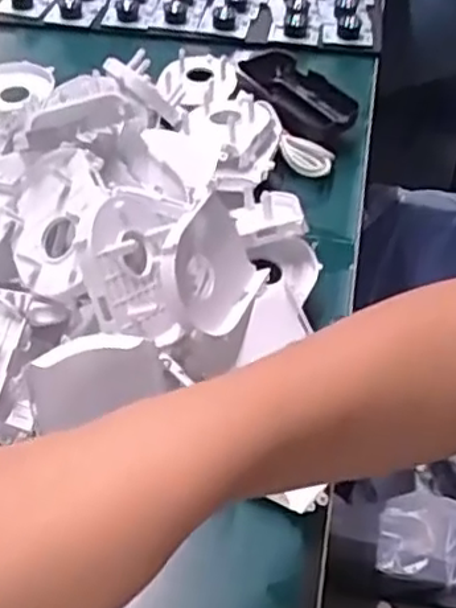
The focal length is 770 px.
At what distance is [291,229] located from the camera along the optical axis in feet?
1.551

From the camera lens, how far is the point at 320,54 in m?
0.677

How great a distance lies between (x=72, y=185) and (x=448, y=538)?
0.365 metres

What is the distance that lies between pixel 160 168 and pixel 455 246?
43.0cm

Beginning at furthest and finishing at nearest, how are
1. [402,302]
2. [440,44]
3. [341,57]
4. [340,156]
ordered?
[440,44]
[341,57]
[340,156]
[402,302]

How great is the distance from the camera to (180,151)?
0.522 m

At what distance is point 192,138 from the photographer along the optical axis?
534 millimetres

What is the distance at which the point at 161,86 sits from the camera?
0.623 metres

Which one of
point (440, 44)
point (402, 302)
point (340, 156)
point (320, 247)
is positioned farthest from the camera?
point (440, 44)

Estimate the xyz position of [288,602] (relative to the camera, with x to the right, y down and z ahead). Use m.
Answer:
(0.030, 0.148, 0.379)

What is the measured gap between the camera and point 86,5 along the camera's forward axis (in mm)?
702

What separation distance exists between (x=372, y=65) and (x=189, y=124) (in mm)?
220

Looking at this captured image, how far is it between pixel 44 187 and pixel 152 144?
109mm

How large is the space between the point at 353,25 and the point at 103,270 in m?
0.415

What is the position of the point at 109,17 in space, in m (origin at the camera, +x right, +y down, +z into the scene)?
(-0.109, -0.261, 0.700)

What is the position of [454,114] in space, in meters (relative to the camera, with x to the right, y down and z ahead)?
(0.391, -0.329, 1.358)

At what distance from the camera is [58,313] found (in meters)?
0.413

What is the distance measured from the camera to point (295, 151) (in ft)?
1.876

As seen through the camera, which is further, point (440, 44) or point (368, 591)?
point (440, 44)

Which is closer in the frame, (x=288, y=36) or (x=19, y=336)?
(x=19, y=336)

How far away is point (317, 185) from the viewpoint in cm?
56.9

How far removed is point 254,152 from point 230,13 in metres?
0.220

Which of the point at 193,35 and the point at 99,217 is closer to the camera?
the point at 99,217
